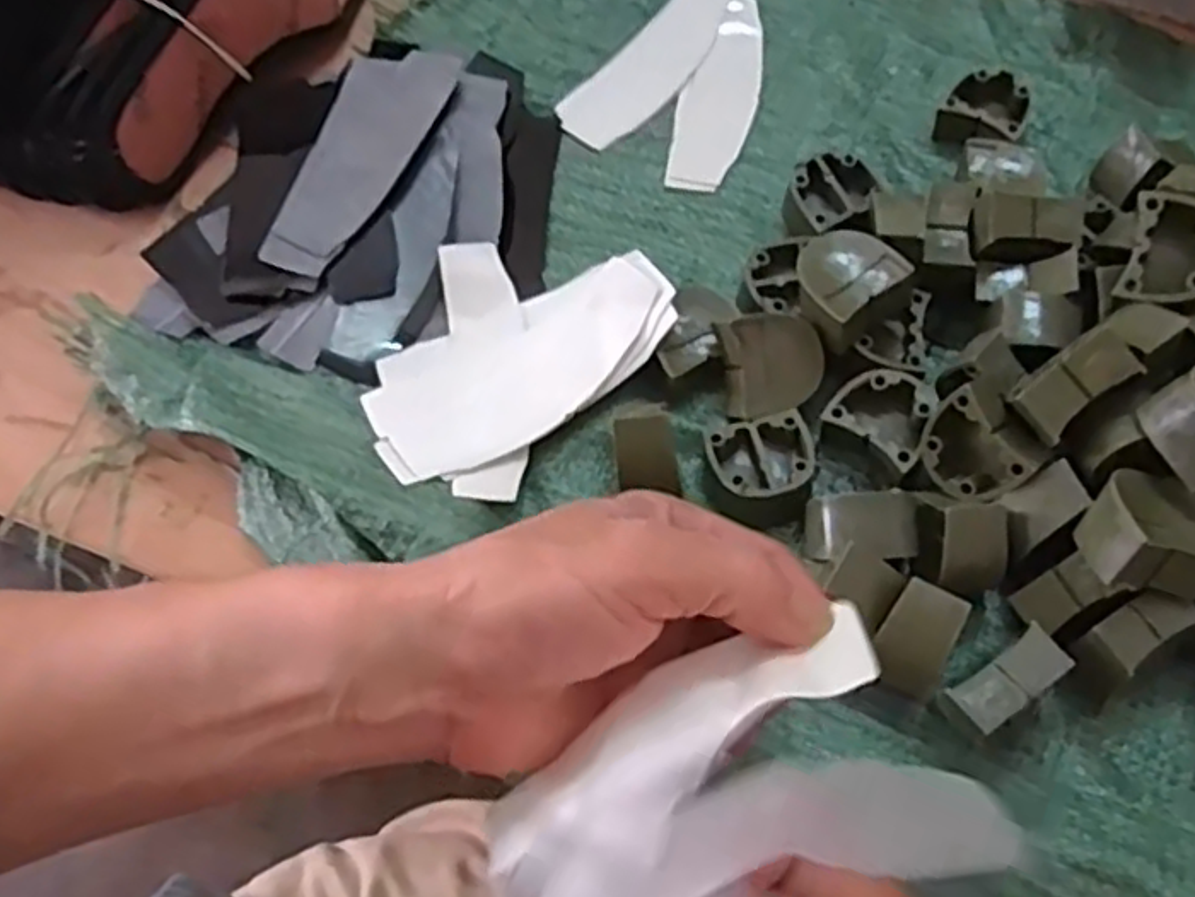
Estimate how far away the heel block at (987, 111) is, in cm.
49.6
